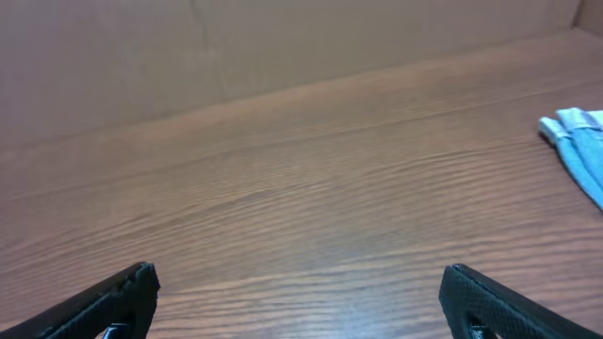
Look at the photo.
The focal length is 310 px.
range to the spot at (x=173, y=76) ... 55.4 centimeters
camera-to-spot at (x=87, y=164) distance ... 52.9 centimeters
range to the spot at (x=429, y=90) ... 50.6 centimeters
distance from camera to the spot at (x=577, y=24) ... 56.2 centimeters
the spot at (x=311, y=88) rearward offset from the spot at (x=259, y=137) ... 8.4 centimeters
